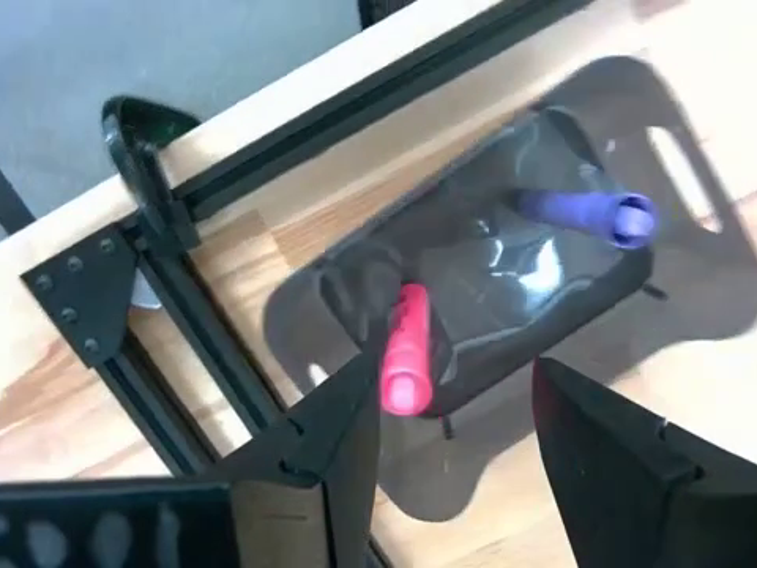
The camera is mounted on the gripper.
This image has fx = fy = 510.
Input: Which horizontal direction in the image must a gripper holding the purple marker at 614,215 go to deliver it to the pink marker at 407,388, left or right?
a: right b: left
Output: b
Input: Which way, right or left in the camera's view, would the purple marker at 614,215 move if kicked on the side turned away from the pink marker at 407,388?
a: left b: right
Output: a
